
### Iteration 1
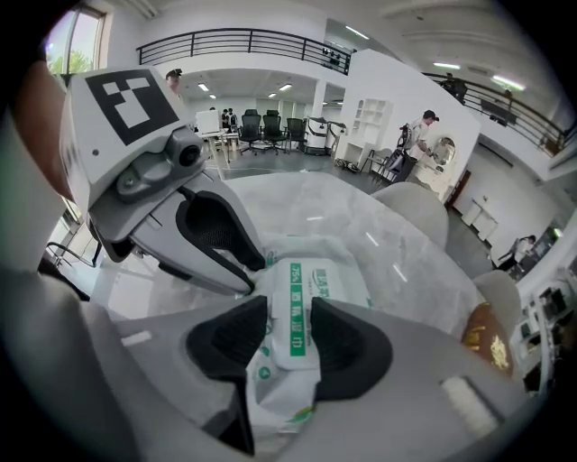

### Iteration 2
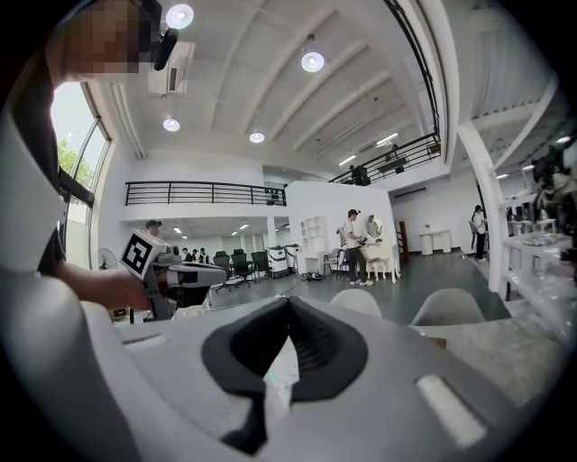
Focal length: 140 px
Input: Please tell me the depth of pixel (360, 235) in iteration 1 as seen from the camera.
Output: 9.6 inches
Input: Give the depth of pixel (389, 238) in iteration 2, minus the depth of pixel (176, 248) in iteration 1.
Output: 106.5 inches
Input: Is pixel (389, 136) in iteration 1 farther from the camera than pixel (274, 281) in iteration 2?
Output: no
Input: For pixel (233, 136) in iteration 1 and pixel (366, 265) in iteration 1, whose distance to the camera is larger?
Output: pixel (233, 136) in iteration 1
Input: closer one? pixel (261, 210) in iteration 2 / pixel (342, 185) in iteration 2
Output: pixel (342, 185) in iteration 2
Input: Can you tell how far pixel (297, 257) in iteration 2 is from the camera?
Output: 185.2 inches
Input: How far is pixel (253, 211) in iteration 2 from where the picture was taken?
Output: 205.3 inches
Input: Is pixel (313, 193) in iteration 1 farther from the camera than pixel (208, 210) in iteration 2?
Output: no
